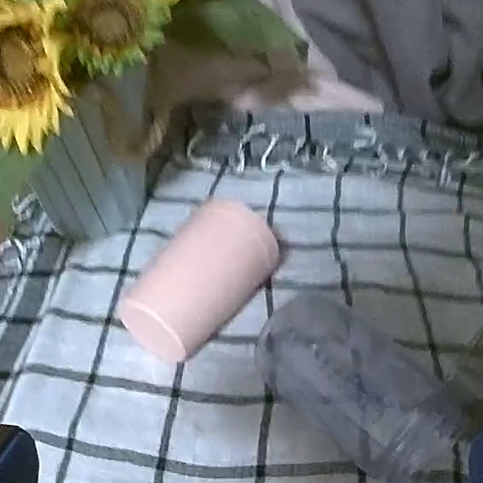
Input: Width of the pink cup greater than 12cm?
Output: no
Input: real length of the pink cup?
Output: 12.0cm
